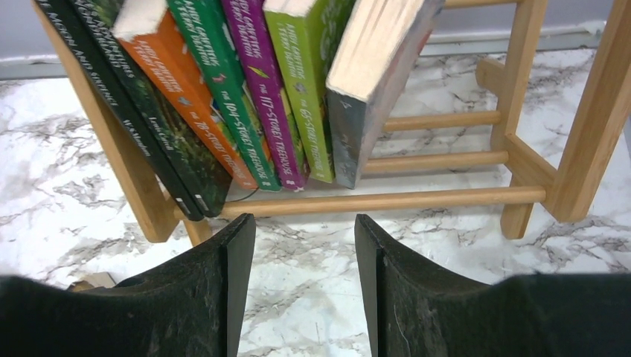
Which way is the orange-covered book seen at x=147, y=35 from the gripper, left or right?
Should be left.
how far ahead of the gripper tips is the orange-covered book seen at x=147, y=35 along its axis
That'd be 3.1 inches.
